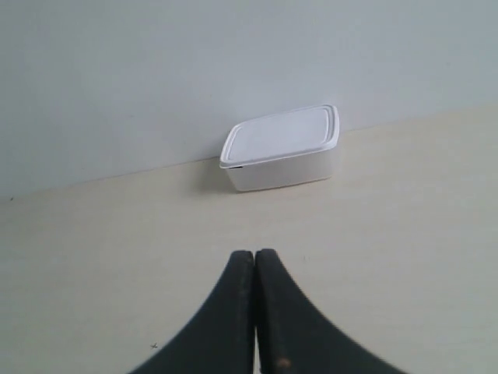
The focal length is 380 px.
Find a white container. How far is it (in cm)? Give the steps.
Location: (282, 149)
Opposite edges: (219, 162), (338, 139)
Apparent size = √((338 − 219)² + (162 − 139)²) = 121 px
Real size ≈ 18.7 cm
Depth = focal length × real size ÷ apparent size = 380 × 18.7 ÷ 121 = 58.7 cm
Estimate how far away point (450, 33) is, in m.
0.54
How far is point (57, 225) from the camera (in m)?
0.76
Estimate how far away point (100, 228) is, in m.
0.69
